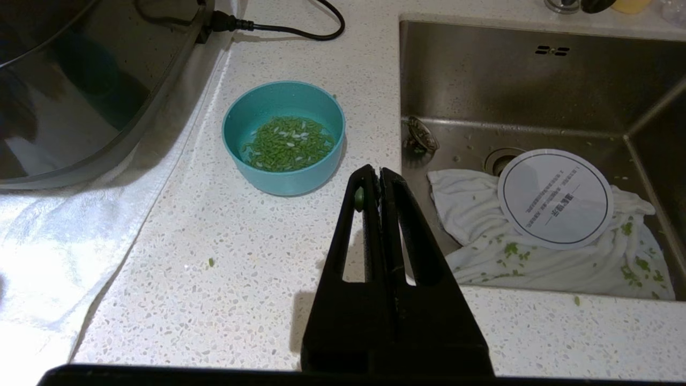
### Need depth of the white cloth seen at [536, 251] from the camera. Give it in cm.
Depth: 53.7 cm.

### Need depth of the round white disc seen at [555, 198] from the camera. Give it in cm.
Depth: 56.8 cm.

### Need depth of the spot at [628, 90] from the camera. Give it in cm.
Depth: 58.2 cm.

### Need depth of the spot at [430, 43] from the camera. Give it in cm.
Depth: 54.0 cm.

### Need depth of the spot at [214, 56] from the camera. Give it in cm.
Depth: 43.3 cm.

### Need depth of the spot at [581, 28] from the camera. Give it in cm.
Depth: 50.5 cm.

